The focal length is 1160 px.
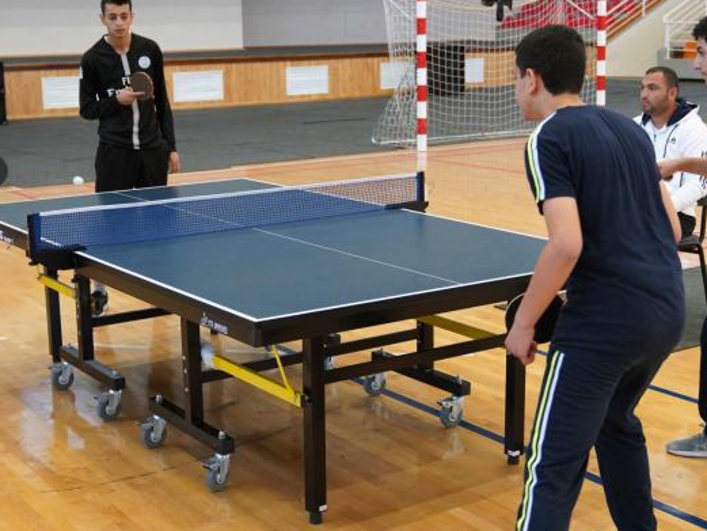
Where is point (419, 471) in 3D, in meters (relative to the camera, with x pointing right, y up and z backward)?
(0.25, -0.79, -4.43)

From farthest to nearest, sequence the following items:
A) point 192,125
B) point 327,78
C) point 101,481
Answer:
point 327,78 → point 192,125 → point 101,481

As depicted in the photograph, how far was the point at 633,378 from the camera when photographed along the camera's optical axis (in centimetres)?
309

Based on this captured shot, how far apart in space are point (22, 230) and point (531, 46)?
9.35 ft

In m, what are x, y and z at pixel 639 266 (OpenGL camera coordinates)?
(0.71, 0.00, -2.86)

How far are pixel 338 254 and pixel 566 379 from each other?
1785mm

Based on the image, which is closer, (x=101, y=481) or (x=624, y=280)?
(x=624, y=280)

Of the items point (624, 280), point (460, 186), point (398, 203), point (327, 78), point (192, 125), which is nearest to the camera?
point (624, 280)

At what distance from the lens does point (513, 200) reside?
34.0ft

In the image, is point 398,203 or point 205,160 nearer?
point 398,203

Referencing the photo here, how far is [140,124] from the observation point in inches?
253

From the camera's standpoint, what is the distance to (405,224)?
5.14 m

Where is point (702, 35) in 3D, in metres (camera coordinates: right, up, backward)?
(1.16, 0.76, -3.86)

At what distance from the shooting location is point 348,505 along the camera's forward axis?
4.13m

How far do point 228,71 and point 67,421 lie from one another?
15.1 meters

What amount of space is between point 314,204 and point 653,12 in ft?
68.0

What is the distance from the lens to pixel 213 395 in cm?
540

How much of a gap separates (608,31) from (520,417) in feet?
71.9

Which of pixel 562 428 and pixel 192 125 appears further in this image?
pixel 192 125

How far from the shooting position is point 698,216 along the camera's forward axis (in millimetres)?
9503

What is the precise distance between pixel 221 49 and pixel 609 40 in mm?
8743

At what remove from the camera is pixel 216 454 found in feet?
14.0

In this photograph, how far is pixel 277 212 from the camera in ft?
18.1
